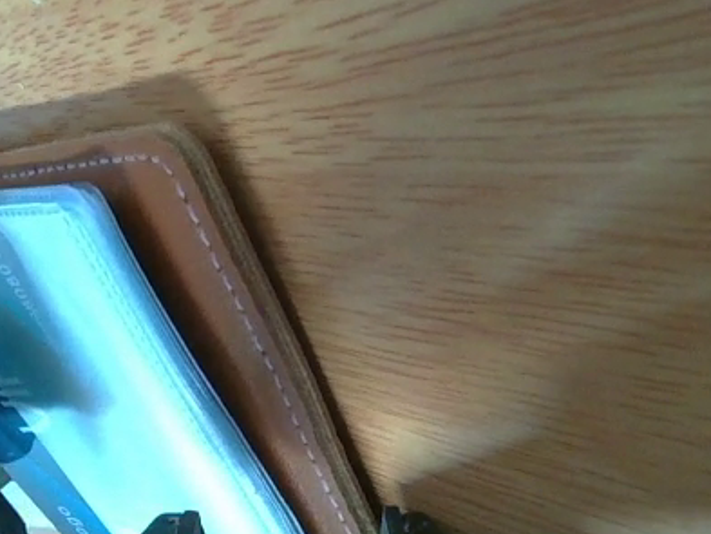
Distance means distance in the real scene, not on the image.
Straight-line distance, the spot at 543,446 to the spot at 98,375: 7 cm.
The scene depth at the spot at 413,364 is 7 cm.
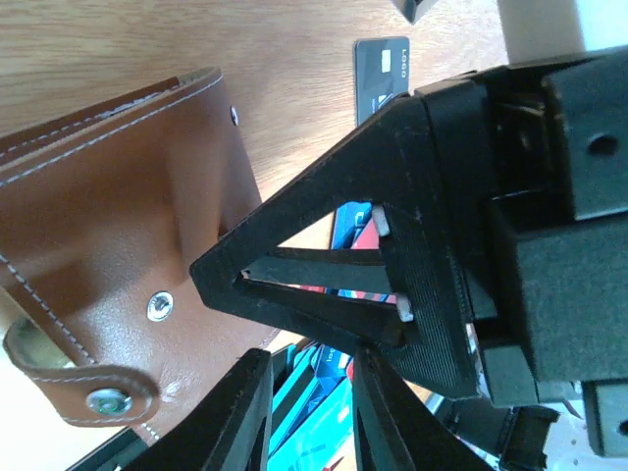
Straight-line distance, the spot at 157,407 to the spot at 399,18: 22 cm.
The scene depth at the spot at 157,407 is 13 cm.
